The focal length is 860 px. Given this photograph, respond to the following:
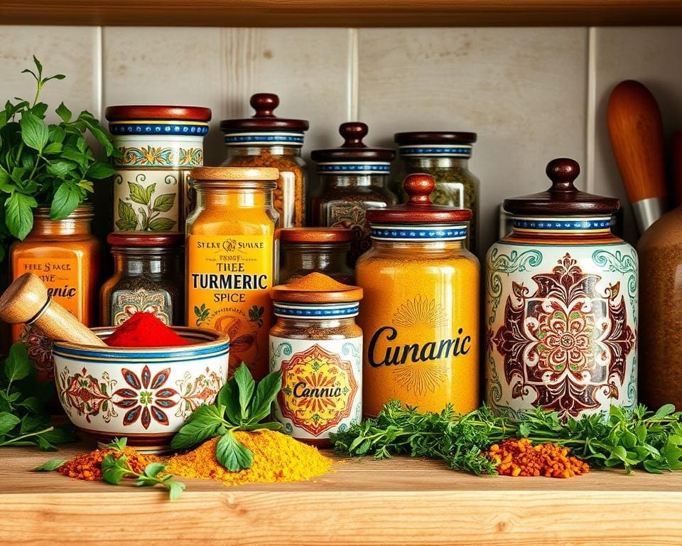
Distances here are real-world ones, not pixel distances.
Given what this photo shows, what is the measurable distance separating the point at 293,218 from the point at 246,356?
0.64ft

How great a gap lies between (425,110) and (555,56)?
195 millimetres

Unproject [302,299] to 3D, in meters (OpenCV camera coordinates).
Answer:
(-0.04, 0.03, 0.89)

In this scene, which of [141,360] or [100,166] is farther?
[100,166]

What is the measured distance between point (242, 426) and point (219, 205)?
0.26m

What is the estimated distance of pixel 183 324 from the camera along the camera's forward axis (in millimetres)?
1025

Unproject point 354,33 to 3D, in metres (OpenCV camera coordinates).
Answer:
(0.02, -0.33, 1.19)

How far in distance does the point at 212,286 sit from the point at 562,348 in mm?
395

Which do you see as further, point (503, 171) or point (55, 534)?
point (503, 171)

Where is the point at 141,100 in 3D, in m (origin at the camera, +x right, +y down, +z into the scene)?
(-0.28, -0.24, 1.19)

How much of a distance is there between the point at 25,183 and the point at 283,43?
1.34 ft

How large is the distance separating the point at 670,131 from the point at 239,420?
28.9 inches

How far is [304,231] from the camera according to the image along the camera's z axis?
0.98m

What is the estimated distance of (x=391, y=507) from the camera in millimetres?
765

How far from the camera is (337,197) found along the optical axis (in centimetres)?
109

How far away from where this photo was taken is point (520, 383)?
95 centimetres

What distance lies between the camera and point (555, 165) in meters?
0.97

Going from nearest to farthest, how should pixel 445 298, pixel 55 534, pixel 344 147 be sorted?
pixel 55 534
pixel 445 298
pixel 344 147

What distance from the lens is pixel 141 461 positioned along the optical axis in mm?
822

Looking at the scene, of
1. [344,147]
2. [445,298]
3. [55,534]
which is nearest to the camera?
[55,534]

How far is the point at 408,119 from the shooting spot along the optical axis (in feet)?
3.94

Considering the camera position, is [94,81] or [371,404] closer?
[371,404]

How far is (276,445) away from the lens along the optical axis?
83cm
